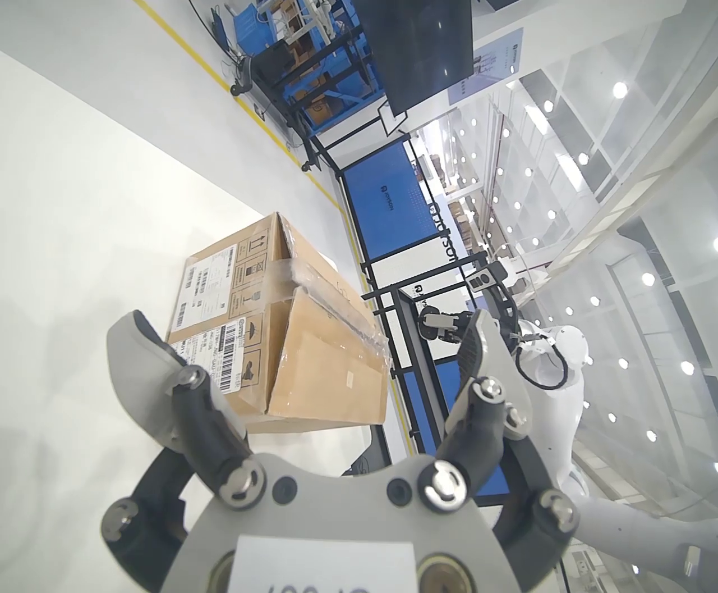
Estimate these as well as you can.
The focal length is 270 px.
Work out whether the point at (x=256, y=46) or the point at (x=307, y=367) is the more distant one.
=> The point at (x=256, y=46).
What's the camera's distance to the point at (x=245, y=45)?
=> 2.32 m.
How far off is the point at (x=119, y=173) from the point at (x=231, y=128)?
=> 1.84 m.
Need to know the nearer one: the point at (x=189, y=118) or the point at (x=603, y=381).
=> The point at (x=189, y=118).
